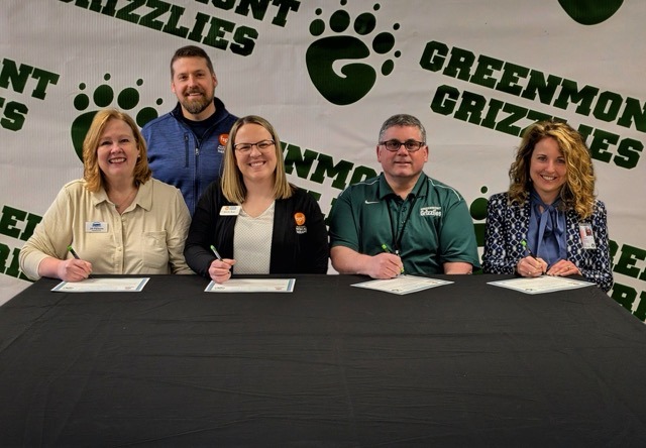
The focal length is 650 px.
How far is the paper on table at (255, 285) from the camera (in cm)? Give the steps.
Edge pixels: (207, 285), (294, 285)
Real span ≈ 26.1 cm
Span in the image = 294 - 207 = 87 px
Depth = focal length · real span / span in the image = 650 · 26.1 / 87 = 195.0 cm
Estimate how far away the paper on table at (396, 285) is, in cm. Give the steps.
Edge pixels: (351, 286), (454, 282)
Real span ≈ 31.2 cm
Span in the image = √((454 - 351)² + (286 - 282)²) = 103 px
Depth = focal length · real span / span in the image = 650 · 31.2 / 103 = 196.9 cm
